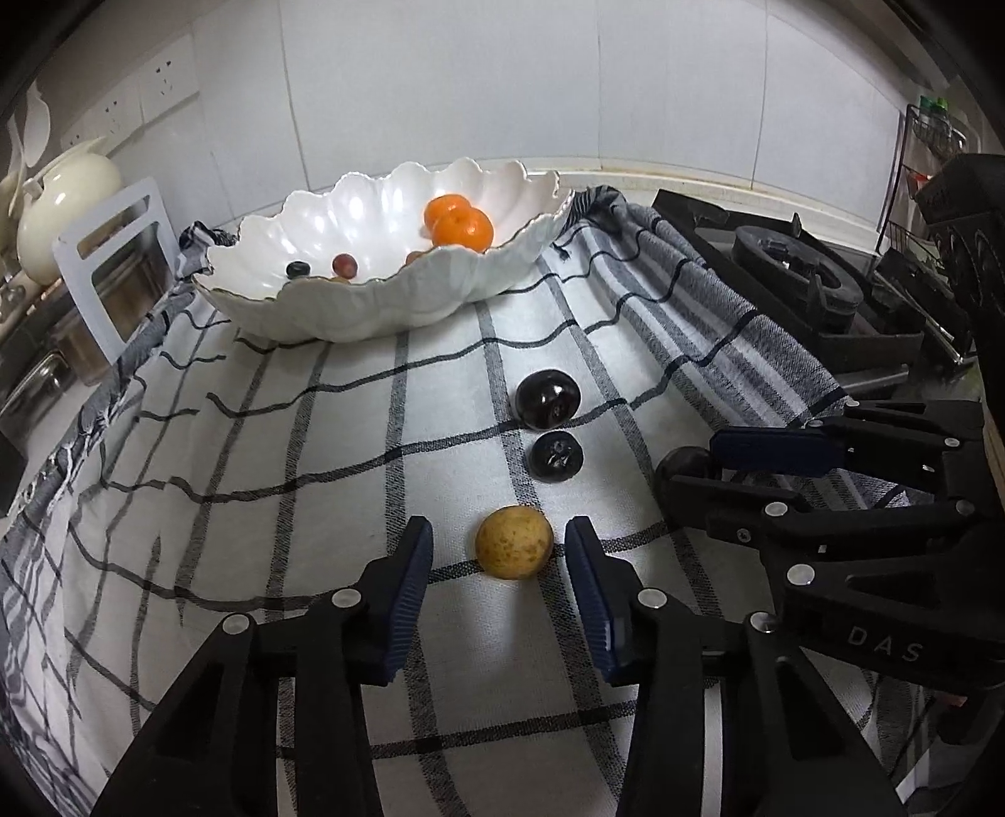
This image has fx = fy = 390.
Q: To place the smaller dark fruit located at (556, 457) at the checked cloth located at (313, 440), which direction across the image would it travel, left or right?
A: Left.
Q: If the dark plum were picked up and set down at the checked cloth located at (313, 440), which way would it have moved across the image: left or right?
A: Left.
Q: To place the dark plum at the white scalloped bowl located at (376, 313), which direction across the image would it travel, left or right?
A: Left.
